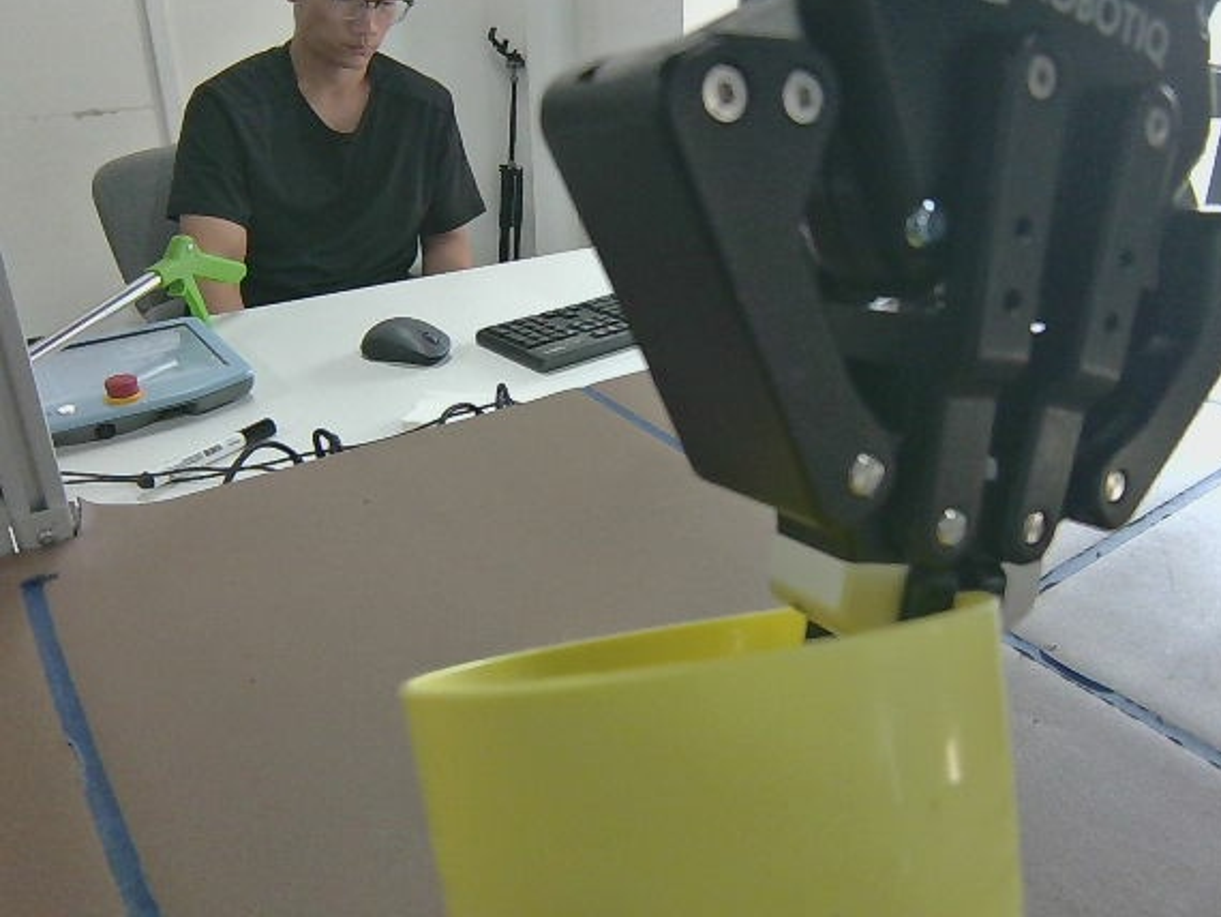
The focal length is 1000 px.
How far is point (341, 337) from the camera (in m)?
1.207
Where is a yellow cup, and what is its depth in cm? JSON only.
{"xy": [727, 768], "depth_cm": 11.5}
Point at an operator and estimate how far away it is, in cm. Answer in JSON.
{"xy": [320, 125], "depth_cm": 160.8}
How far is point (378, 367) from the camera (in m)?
1.120
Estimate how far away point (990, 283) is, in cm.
13.0
